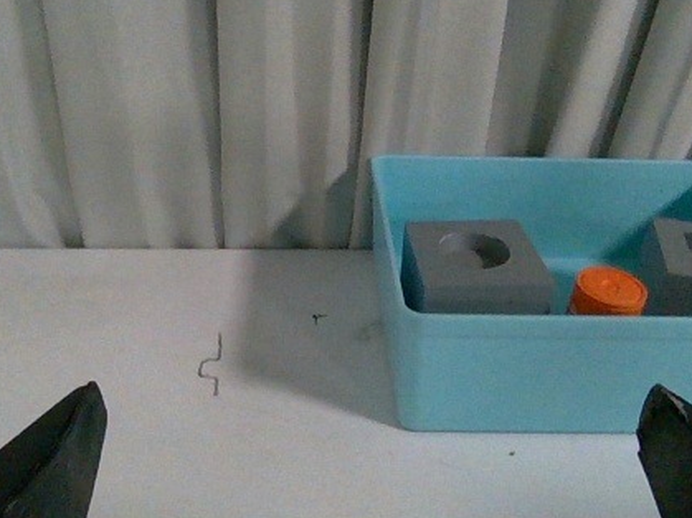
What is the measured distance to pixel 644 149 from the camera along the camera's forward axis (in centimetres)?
60.4

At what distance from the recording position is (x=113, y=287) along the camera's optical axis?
1.877 ft

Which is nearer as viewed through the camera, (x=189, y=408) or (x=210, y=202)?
(x=189, y=408)

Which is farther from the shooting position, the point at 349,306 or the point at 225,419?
the point at 349,306

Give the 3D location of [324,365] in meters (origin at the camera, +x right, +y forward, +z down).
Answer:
(-0.017, 0.502, 0.081)

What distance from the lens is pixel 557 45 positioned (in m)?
0.560

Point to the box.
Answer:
(597, 362)

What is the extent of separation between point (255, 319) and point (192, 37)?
0.765 ft

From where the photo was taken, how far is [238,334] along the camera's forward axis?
1.733 feet

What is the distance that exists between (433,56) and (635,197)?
0.234 metres

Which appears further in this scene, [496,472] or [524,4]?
[524,4]

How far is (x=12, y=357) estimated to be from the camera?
489 mm

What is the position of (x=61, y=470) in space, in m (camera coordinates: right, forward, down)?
(-0.036, 0.082, 0.027)

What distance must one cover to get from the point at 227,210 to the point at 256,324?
12.7 centimetres

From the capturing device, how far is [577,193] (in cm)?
60.9

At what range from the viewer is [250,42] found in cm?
50.7

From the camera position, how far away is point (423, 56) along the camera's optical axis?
52.8 cm

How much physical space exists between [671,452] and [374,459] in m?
0.348
